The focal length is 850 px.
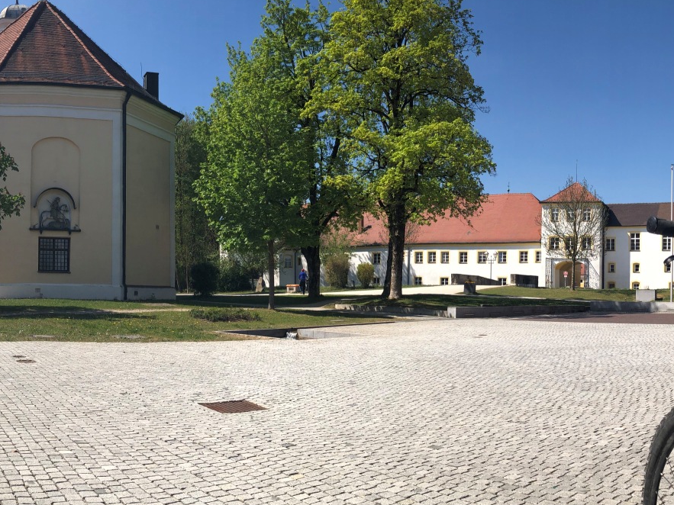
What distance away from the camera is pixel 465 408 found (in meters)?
8.28

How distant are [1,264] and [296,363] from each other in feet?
80.8

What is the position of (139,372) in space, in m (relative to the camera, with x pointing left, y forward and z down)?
(2.59, 11.57, 1.59)

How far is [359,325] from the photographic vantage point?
23380 mm

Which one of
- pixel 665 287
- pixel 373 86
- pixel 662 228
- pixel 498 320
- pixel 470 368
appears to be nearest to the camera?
pixel 662 228

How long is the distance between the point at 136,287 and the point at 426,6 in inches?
654

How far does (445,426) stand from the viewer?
7.31 m

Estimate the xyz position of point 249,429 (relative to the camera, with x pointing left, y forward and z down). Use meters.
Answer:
(0.73, 7.31, 1.50)

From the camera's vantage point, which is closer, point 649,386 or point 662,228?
point 662,228

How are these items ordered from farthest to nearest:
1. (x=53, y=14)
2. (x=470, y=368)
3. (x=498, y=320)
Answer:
(x=53, y=14) > (x=498, y=320) > (x=470, y=368)

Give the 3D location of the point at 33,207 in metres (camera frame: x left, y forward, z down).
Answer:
(11.86, 34.87, -1.76)

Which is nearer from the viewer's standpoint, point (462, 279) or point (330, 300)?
point (330, 300)

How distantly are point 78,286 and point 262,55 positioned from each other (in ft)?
39.5

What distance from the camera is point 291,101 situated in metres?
35.5

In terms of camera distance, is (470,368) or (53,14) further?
(53,14)

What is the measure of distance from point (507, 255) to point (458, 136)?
149 feet

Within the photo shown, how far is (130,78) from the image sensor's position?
1617 inches

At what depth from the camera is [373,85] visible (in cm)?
3302

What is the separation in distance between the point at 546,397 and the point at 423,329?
12.9 meters

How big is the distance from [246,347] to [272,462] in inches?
398

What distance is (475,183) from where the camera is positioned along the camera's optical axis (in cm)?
3183

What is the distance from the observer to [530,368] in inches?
468

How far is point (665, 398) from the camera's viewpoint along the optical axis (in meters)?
8.53
